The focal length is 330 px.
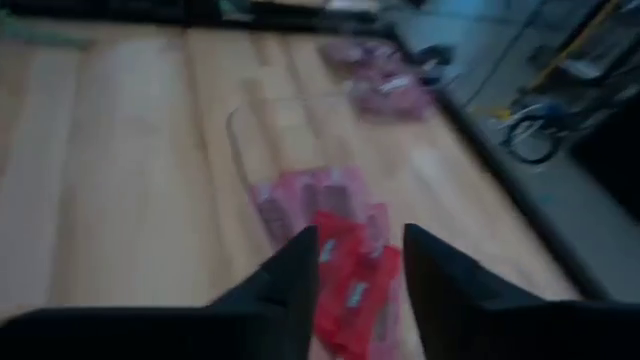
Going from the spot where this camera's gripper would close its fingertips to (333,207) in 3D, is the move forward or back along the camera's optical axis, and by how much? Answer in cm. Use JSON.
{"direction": "forward", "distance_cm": 24.3}

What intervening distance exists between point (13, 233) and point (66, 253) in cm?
4.7

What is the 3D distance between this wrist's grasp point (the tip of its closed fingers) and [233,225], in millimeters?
243

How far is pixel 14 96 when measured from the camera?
35.7 centimetres

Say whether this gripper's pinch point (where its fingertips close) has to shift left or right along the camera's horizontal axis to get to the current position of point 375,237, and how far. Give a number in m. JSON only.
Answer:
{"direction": "right", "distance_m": 0.045}

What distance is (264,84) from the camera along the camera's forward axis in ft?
1.565

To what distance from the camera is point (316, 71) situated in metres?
0.530

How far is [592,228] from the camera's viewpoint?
68.71 inches

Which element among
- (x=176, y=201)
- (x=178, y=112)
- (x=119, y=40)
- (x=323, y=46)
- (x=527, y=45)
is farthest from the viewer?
(x=527, y=45)

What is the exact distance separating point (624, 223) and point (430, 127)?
2.061 meters

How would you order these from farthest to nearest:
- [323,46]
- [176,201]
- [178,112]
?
1. [323,46]
2. [178,112]
3. [176,201]

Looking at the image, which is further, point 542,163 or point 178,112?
point 542,163

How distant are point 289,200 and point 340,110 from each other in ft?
0.626

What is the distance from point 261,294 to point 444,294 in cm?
3.9

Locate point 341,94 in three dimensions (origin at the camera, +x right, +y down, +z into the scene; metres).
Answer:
(0.030, -0.137, 0.509)

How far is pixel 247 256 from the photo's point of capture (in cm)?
31.4

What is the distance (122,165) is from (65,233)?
0.085 m

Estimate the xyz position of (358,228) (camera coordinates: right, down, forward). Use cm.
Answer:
(3.7, 4.8, 33.7)

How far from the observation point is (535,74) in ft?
9.083

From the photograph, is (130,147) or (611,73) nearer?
(130,147)

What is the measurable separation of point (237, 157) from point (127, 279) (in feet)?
0.554

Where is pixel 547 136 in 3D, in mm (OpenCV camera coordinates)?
(1488, -304, 2139)

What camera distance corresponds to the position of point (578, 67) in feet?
9.128

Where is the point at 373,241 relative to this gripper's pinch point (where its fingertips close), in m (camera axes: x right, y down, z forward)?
(0.042, 0.042, 0.225)

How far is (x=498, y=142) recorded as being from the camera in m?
1.986

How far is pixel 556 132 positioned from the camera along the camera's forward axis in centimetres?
210.4

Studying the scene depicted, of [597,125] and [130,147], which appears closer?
[130,147]
